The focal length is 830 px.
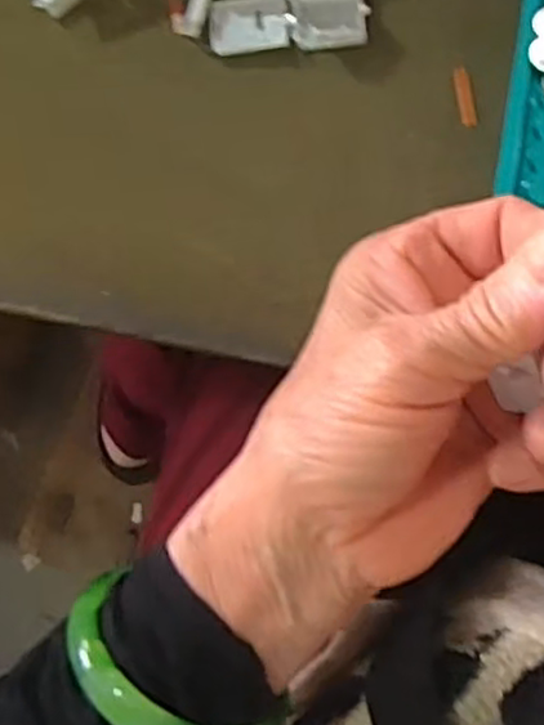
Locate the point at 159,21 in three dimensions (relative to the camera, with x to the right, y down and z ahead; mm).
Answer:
(-42, -129, 305)

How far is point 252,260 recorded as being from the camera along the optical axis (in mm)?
303

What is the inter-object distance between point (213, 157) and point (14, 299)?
0.294ft

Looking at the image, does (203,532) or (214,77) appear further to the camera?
(214,77)

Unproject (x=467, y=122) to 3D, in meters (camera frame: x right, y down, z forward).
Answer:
(0.071, -0.088, 0.296)

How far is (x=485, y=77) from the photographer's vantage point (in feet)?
0.967

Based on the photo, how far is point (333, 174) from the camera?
0.980 ft

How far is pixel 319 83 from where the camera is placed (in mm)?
299

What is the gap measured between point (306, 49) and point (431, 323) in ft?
0.470

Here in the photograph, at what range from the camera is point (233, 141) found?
11.94 inches

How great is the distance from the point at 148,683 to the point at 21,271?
0.151 meters

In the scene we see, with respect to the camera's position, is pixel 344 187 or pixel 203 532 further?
pixel 344 187

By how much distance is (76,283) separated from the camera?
0.307 metres

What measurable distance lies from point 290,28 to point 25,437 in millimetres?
847

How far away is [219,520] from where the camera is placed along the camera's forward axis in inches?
9.29

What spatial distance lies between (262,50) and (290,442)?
6.27 inches

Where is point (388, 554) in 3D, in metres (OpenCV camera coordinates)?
(0.031, 0.050, 0.224)

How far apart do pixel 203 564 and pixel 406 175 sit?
0.153m

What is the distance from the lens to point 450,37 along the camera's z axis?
296 mm

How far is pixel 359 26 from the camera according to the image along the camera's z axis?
291 mm

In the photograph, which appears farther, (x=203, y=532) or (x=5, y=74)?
(x=5, y=74)
